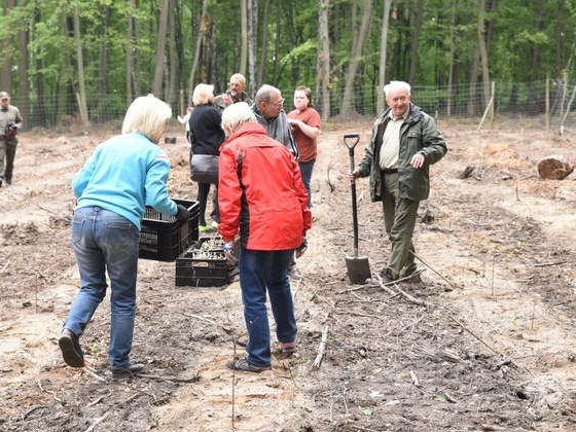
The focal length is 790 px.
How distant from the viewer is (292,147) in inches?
286

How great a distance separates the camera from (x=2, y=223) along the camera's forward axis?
11.7 m

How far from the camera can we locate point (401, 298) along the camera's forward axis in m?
7.40

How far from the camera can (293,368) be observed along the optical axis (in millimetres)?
5485

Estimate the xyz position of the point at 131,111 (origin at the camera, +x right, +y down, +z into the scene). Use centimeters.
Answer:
(-102, -68, 511)

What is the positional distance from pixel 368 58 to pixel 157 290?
33.5m

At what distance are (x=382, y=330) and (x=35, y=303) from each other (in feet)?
10.5

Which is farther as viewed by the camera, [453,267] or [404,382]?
[453,267]

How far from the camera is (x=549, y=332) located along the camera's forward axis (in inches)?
256

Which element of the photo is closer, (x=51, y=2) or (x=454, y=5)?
(x=51, y=2)

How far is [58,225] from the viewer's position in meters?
11.9

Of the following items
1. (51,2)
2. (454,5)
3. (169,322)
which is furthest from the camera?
(454,5)

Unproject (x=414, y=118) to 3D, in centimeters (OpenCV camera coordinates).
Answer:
(116, -90, 734)

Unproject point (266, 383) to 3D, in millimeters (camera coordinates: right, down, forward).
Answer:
(-138, 1092, 5152)

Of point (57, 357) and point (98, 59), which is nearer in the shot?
point (57, 357)

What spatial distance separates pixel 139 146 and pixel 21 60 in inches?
1304

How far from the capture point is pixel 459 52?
4196 centimetres

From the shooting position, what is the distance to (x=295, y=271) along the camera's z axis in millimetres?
8079

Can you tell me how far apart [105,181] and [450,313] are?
11.3ft

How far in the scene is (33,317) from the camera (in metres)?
6.82

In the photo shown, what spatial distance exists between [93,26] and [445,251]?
31899 millimetres

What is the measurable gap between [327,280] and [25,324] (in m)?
3.04

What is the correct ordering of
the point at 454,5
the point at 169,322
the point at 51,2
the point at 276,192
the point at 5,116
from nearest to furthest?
the point at 276,192 < the point at 169,322 < the point at 5,116 < the point at 51,2 < the point at 454,5
